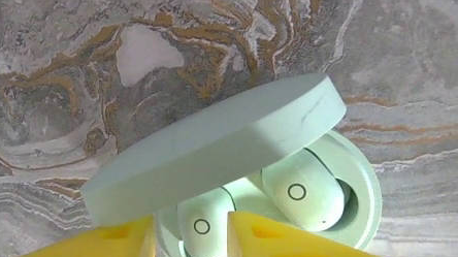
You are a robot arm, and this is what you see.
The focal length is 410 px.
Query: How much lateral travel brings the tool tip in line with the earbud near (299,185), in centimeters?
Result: 2.6 centimeters to the right
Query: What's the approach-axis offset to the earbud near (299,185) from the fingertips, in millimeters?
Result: about 6 millimeters
